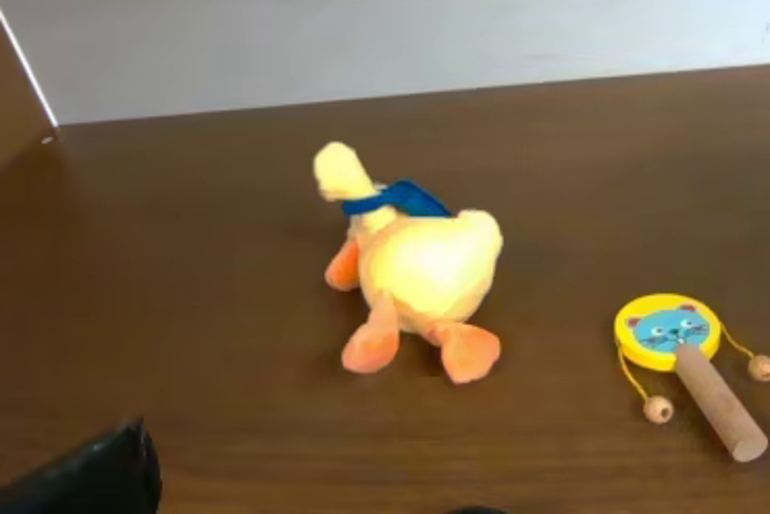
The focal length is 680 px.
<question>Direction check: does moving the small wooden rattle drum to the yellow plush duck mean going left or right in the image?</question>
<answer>Left</answer>
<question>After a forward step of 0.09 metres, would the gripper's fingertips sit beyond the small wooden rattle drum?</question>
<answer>No</answer>
